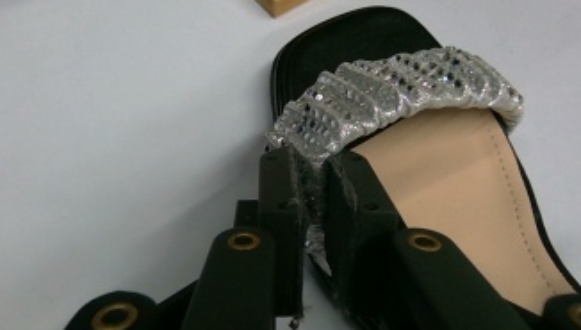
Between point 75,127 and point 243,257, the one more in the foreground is point 243,257.
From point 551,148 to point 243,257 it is 6 inches.
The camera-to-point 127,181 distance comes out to 6 inches.
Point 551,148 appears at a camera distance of 7 inches.
